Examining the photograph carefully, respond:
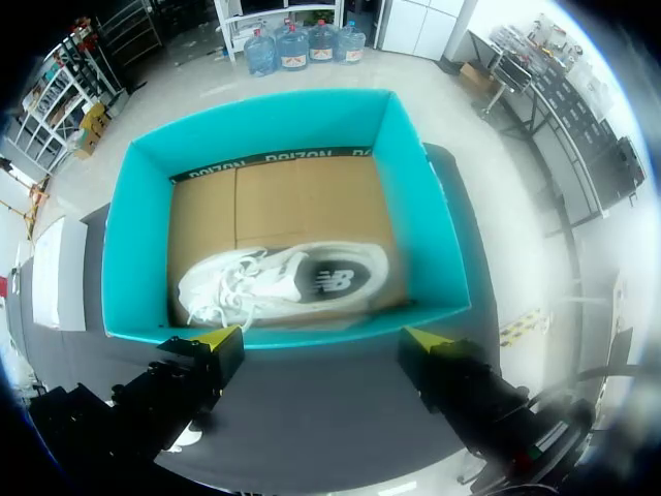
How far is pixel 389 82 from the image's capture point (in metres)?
1.52

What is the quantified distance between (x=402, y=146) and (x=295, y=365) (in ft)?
1.13

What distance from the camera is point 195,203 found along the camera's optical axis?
33.9 centimetres

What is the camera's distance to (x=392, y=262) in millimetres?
321

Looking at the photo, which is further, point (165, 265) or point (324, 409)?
point (165, 265)

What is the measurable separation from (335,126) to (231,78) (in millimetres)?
2161

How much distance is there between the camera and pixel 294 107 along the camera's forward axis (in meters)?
0.25

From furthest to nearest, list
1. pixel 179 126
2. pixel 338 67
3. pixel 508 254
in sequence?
1. pixel 338 67
2. pixel 508 254
3. pixel 179 126

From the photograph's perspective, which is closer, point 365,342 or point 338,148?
point 365,342

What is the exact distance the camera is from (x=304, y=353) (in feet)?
0.98

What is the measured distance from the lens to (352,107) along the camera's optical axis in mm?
257

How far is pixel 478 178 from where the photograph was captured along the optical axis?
1290mm

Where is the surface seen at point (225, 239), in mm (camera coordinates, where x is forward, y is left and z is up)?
(328, 158, 18)

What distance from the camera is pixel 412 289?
0.947ft

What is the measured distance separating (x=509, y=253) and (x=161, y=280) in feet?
6.01

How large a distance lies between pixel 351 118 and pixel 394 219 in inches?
6.65

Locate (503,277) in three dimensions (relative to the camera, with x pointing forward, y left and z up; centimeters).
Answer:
(111.6, -123.6, -18.4)

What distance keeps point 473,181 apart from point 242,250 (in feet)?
5.41

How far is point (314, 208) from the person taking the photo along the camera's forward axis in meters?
0.34

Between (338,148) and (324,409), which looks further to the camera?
(338,148)

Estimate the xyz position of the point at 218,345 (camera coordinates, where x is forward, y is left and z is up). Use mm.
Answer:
(79, 45, -41)

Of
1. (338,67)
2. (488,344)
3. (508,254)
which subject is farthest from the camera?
(338,67)

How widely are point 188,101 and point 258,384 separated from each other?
2373 mm
